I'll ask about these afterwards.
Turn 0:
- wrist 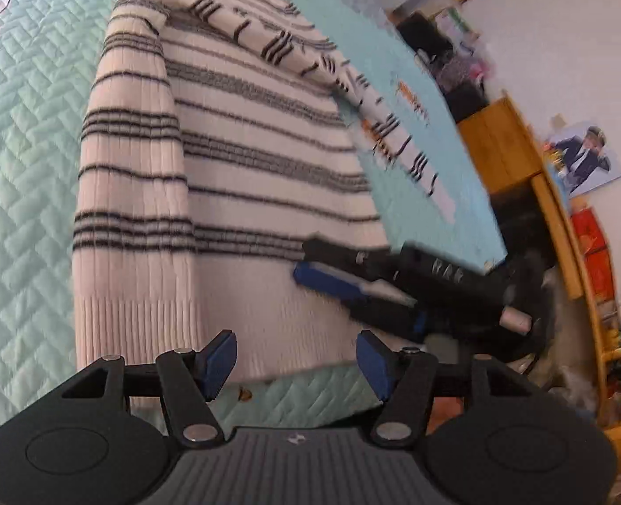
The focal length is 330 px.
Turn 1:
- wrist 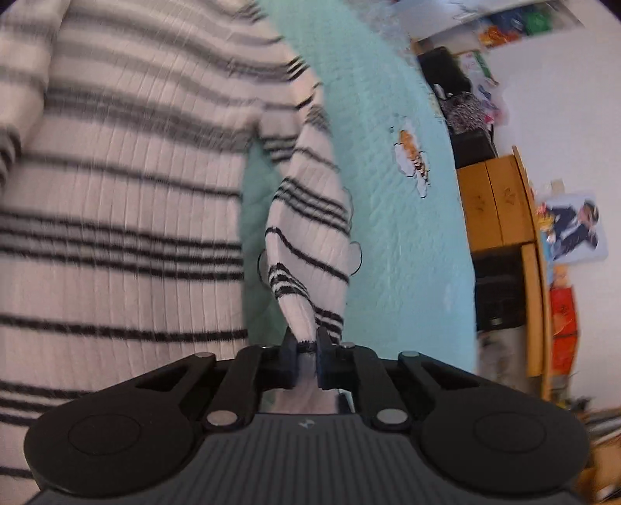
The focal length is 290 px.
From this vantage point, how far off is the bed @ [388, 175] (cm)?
~37.0 cm
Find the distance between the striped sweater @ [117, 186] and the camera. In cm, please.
~12.5 cm
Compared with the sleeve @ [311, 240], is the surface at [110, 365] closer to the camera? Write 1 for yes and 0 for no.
1
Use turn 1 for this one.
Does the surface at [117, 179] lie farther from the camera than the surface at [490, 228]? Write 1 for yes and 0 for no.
0
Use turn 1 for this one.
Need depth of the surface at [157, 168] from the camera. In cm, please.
~14.4 cm
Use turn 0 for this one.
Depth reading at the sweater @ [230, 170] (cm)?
~25.1 cm
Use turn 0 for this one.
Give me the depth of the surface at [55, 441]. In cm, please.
~4.3 cm
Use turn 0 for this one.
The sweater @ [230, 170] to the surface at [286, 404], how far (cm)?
~18.6 cm
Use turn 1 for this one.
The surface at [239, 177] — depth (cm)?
~18.7 cm
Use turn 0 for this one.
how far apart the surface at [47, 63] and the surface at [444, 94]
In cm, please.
~157.2 cm
